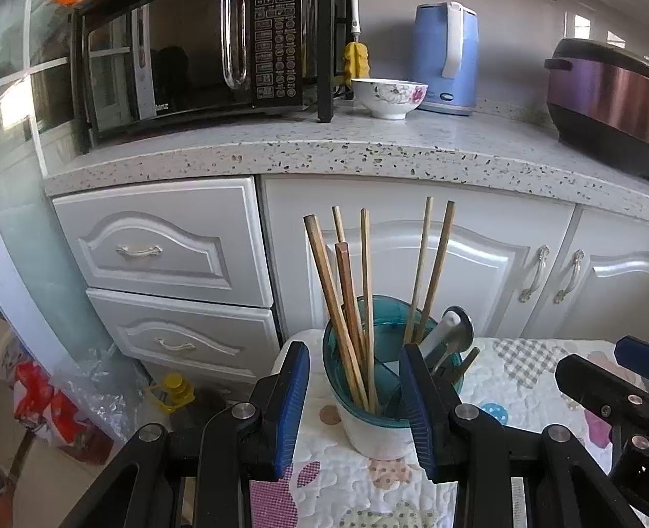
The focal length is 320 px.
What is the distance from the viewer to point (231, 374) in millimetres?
613

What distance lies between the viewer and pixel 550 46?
20.38 inches

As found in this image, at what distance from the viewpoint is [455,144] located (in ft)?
1.106

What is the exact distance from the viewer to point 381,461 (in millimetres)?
284

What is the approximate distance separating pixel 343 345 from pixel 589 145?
0.571 meters

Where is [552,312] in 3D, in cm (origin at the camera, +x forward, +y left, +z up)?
(44.7, -40.0, -8.2)

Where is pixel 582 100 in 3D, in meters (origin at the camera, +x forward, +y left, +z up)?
(0.377, -0.463, 0.313)

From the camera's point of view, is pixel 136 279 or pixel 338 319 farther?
pixel 136 279

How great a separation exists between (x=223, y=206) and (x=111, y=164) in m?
0.210

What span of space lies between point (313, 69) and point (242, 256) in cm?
28.6

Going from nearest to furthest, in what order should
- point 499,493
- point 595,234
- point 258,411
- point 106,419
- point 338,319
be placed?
point 499,493, point 258,411, point 338,319, point 595,234, point 106,419

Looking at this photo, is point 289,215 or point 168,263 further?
point 168,263

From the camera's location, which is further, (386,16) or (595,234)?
(386,16)

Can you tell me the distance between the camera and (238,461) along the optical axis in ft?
0.202

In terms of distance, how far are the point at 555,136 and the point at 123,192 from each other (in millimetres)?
831

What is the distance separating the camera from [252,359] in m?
0.570

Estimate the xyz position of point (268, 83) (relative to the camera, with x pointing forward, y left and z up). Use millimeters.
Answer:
(399, 85, 258)

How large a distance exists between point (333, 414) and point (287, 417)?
0.289m

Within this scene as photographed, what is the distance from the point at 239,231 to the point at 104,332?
52.5cm

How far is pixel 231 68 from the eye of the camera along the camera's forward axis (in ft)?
1.216

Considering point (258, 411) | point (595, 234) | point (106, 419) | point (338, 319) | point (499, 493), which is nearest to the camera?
point (499, 493)

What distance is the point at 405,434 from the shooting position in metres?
0.221

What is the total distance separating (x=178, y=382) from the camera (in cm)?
55.5
